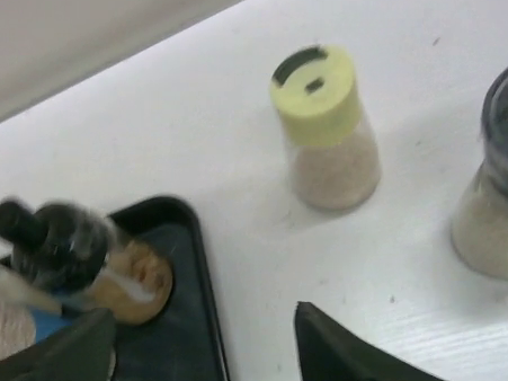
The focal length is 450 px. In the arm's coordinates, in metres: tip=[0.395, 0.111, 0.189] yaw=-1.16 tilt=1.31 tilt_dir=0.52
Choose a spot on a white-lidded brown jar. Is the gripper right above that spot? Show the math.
White-lidded brown jar: at (332, 149)
Going straight down, the gripper lands at: (312, 380)
Gap right in the picture ≈ 0.040 m
Gap up in the picture ≈ 0.120 m
Picture right, in the arm's axes = (cos(yaw), sin(yaw)) = (cos(-1.16), sin(-1.16)) = (0.399, -0.917)
Picture up, in the arm's axes = (-sin(yaw), cos(yaw)) = (0.917, 0.399)
Move = gap right × picture right + gap up × picture up = 0.040 × (0.399, -0.917) + 0.120 × (0.917, 0.399) = (0.126, 0.011) m
Goal = tip + move = (0.395, 0.111) + (0.126, 0.011) = (0.521, 0.122) m
Length of the move = √(0.126² + 0.011²) = 0.126 m
Lined up (within 0.02 m)? 0.126 ≥ 0.02, so no
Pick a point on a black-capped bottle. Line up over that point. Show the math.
Black-capped bottle: at (72, 253)
Going straight down, the gripper lands at: (312, 380)
Gap right in the picture ≈ -0.110 m
Gap up in the picture ≈ 0.065 m
Picture right, in the arm's axes = (cos(yaw), sin(yaw)) = (cos(-1.16), sin(-1.16)) = (0.399, -0.917)
Picture up, in the arm's axes = (-sin(yaw), cos(yaw)) = (0.917, 0.399)
Move = gap right × picture right + gap up × picture up = -0.110 × (0.399, -0.917) + 0.065 × (0.917, 0.399) = (0.016, 0.127) m
Goal = tip + move = (0.395, 0.111) + (0.016, 0.127) = (0.411, 0.238) m
Length of the move = √(0.016² + 0.127²) = 0.128 m
Lined up before the move (within 0.02 m)? 0.128 ≥ 0.02, so no
